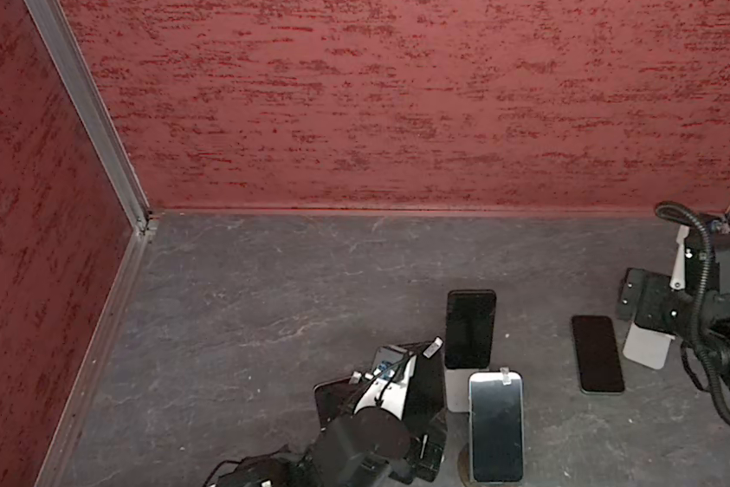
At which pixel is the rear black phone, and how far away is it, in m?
(470, 325), 1.094 m
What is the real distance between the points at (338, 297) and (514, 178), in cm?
40.3
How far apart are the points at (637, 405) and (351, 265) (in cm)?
54.4
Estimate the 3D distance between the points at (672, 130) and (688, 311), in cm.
55.8
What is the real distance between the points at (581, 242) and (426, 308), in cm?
33.6
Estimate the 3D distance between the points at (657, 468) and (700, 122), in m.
0.599
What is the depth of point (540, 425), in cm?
95.8
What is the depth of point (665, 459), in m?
0.924
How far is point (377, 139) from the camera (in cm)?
112.0
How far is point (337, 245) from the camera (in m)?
1.190
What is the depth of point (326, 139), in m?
1.128
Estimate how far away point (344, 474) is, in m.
0.535
